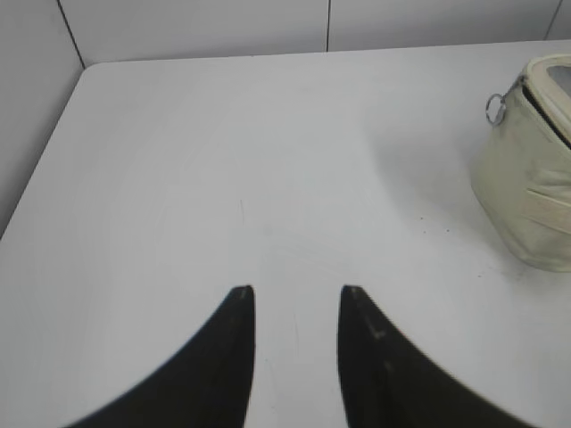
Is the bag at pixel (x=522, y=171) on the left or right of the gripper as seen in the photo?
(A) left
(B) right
B
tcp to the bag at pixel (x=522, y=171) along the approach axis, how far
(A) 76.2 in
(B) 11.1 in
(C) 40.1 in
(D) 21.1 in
B
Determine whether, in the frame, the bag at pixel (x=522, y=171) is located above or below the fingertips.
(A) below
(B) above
B
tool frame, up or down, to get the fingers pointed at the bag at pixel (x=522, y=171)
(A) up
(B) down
B
